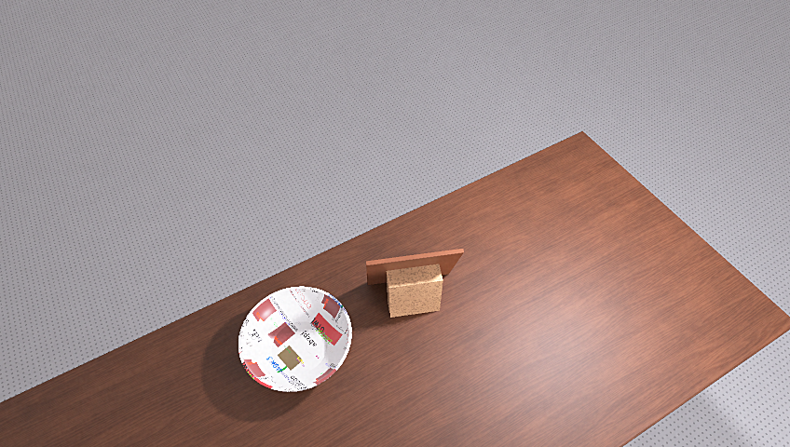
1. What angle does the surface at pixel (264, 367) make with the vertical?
50 degrees
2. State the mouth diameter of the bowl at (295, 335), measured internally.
6.5 inches
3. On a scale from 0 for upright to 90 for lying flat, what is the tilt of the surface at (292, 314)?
54 degrees
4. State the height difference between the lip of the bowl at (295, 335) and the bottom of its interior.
1.6 inches
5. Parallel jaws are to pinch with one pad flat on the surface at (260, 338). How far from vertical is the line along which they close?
39 degrees
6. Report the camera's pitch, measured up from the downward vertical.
36 degrees
